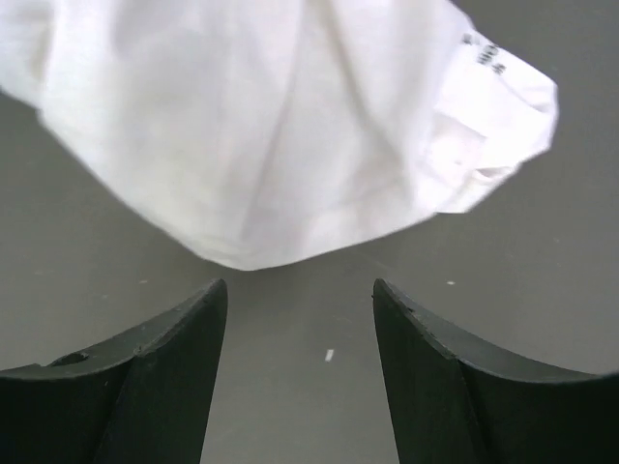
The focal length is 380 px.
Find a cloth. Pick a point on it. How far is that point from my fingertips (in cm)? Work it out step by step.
Where the fingertips would meet: at (299, 286), depth ≈ 14.9 cm
Cloth: at (248, 132), depth ≈ 18.5 cm
Ahead = object depth - fingertip depth = 18.5 - 14.9 = 3.6 cm
Right of the fingertips ≈ -2.6 cm
Down from the fingertips ≈ -7.0 cm
Distance = √(ahead² + right² + down²) = √(3.6² + (-2.6)² + (-7.0)²) = 8.3 cm
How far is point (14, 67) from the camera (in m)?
0.16
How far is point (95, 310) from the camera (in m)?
0.21
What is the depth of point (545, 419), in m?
0.05
